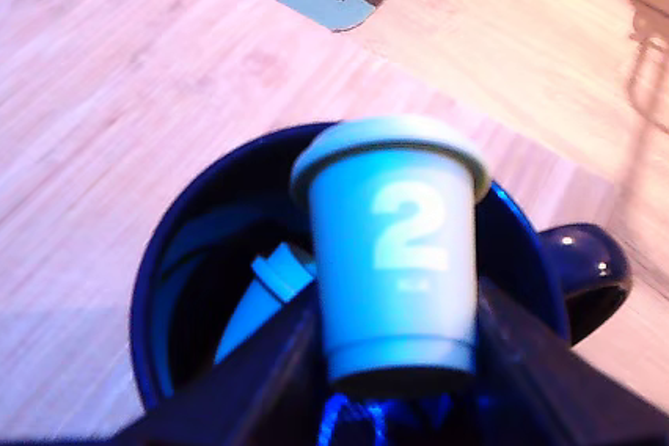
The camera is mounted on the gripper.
Q1. Can I get the width of the pale capsule at (394, 241)?
A1. The width across the pale capsule at (394, 241) works out to 1.0 inches.

Q2. How far away does the black coffee cup sit from the point where this was shot?
A2. The black coffee cup has a depth from the camera of 5.6 inches.

Q3. Compare the depth of the pale capsule at (394, 241) and the blue capsule at (266, 296); which is closer to the camera?
A3. The pale capsule at (394, 241) and the blue capsule at (266, 296) differ in depth, and the closer of them is the pale capsule.

